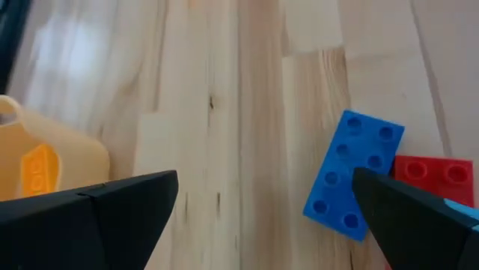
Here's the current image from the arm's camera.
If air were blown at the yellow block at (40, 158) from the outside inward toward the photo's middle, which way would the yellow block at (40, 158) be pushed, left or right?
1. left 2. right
2.

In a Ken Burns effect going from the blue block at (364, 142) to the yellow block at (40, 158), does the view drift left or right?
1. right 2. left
2.

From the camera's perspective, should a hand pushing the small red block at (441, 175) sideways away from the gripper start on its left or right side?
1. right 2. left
2.

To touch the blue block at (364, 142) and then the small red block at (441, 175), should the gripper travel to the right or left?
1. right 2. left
1.

